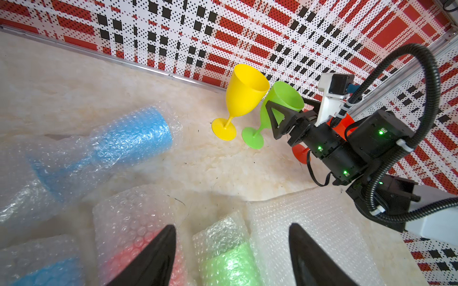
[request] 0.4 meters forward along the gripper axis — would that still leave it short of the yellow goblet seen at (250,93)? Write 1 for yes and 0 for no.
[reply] 0
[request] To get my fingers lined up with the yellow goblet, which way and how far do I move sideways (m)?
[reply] 0.038 meters right
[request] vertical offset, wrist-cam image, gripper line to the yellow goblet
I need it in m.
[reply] 0.023 meters up
